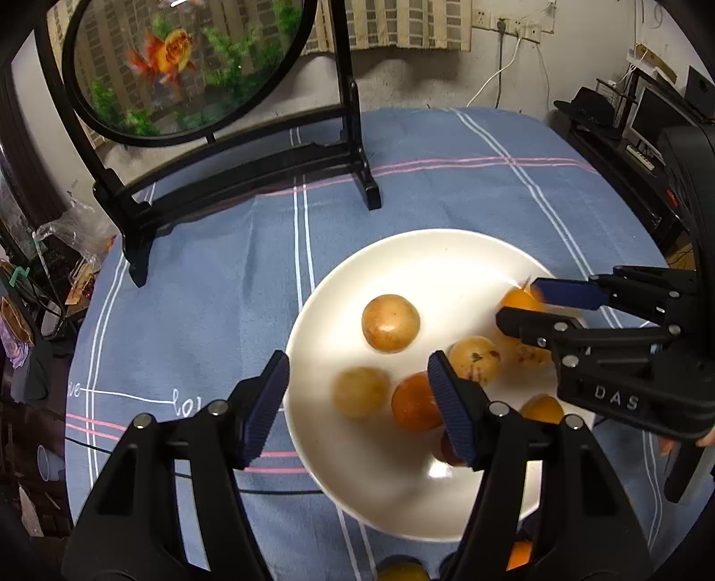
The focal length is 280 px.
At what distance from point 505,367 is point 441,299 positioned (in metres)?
0.083

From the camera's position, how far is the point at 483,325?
217 mm

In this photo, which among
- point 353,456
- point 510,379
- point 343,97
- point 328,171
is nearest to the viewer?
point 353,456

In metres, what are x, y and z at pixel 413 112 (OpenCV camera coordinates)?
(0.104, -0.315, 0.430)

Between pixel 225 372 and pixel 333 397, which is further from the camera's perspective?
pixel 225 372

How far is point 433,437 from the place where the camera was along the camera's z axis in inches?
6.88

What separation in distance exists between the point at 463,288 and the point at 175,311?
29.9cm

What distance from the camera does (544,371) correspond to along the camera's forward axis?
187mm

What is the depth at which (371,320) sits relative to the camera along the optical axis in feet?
0.658

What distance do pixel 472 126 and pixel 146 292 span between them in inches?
22.11

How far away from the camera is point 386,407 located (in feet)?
0.624

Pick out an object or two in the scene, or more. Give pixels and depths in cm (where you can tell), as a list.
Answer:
- white plate (428, 254): 24.3 cm
- yellow-green fruit (361, 392): 17.5 cm
- orange fruit (518, 301)

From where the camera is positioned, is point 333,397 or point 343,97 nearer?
point 333,397

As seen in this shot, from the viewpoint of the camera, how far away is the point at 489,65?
687 mm

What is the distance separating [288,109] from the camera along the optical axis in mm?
801

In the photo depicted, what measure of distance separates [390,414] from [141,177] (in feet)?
1.299

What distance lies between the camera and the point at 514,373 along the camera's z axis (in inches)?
7.53

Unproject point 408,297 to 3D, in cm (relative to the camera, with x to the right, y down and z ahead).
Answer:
(4.5, 1.2, 23.6)
